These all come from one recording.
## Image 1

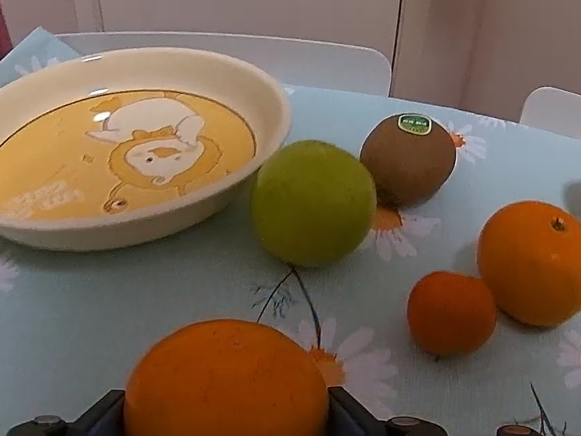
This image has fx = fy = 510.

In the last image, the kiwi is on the right.
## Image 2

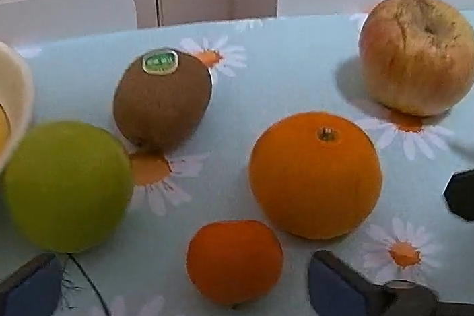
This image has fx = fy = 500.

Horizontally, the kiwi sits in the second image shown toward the left.
